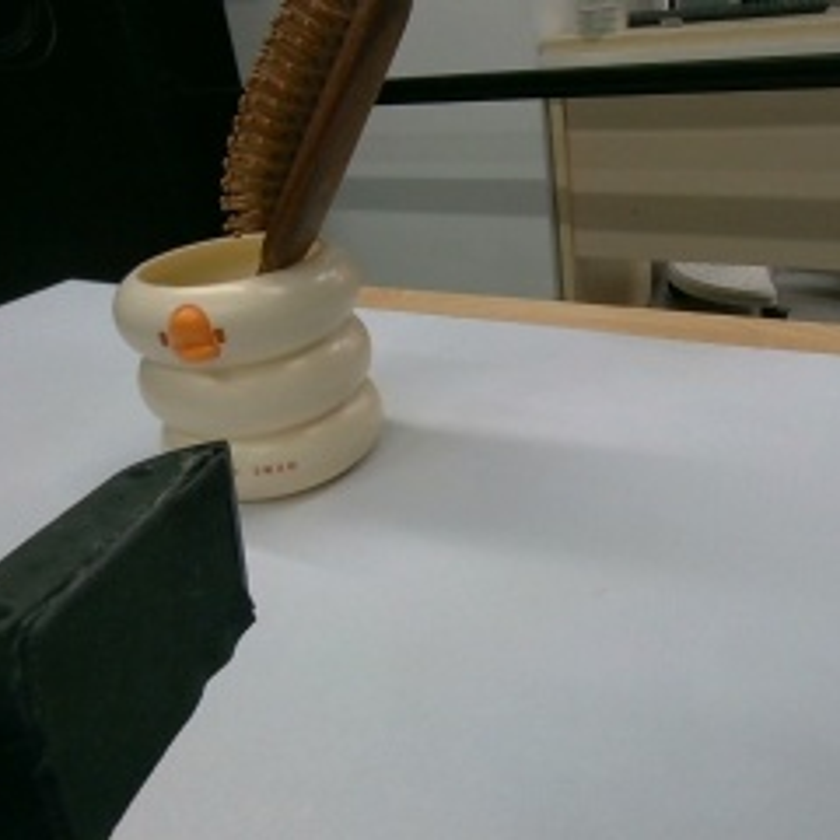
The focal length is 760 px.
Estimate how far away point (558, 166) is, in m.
1.520
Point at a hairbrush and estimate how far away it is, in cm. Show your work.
Pixel: (327, 50)
Endpoints: (241, 97), (354, 144)
Apparent span = √((354 - 241)² + (144 - 97)²) = 122 px
True span ≈ 4.5 cm
Depth = focal length × true span / apparent span = 760 × 4.5 / 122 = 28.0 cm
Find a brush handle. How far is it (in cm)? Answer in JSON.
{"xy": [337, 148], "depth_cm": 28.9}
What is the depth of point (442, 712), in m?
0.228
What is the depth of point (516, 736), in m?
0.218
